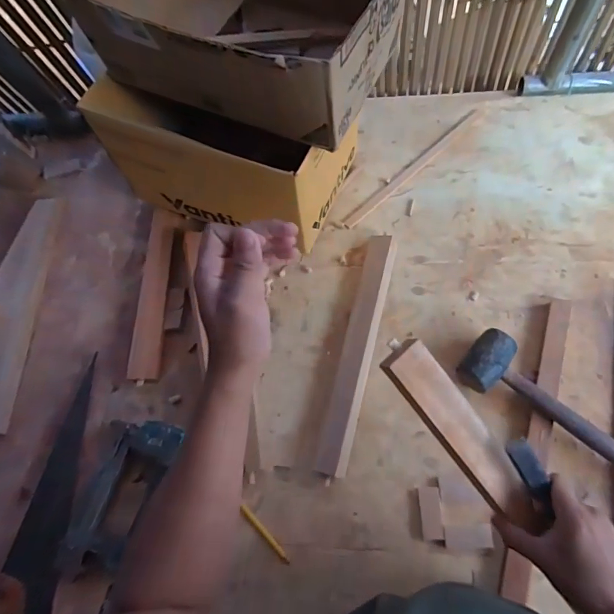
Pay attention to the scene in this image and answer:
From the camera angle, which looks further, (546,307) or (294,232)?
(546,307)

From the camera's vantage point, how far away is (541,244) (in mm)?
707

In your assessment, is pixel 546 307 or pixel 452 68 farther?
pixel 452 68

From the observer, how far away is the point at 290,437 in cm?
65.2

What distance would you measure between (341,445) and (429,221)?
440 mm

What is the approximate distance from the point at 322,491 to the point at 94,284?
1.841 feet

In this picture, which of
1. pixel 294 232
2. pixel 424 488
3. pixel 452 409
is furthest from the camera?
pixel 424 488

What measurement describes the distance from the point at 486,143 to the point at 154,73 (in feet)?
2.063

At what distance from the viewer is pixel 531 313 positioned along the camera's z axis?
666 millimetres

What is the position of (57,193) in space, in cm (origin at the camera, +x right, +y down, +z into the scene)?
(-51.3, -24.0, 88.0)

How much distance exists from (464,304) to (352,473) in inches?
13.30

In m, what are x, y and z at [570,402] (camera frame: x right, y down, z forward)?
(0.422, 0.151, 0.620)

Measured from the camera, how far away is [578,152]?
0.754 meters

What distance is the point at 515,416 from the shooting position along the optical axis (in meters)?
0.612

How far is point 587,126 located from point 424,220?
1.336ft

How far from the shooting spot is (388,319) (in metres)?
0.698

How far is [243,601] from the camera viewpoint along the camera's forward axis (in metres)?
0.590

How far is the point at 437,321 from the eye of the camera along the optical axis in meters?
0.706

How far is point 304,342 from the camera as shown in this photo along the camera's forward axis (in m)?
0.709

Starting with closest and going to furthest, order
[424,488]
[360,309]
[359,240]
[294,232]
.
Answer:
1. [294,232]
2. [424,488]
3. [360,309]
4. [359,240]

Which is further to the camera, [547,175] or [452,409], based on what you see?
[547,175]

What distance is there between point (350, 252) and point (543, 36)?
2.054 ft

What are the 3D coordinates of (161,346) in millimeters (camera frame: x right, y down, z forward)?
(-245, 66, 728)
